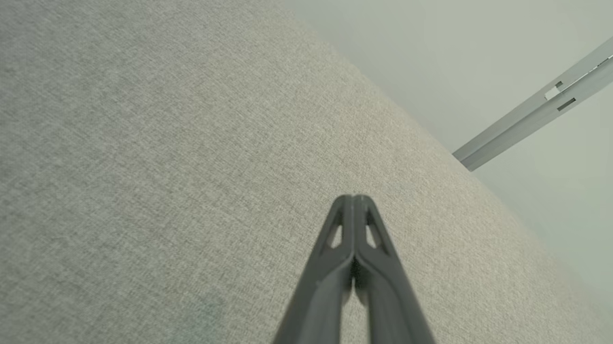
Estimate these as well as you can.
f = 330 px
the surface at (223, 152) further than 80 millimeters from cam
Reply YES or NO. YES.
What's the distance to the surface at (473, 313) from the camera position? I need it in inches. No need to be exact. 9 inches.
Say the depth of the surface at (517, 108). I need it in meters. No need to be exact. 0.64 meters.
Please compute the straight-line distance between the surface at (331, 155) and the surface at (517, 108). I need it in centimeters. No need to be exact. 58 centimeters.
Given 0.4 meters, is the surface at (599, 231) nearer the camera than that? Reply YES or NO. NO.
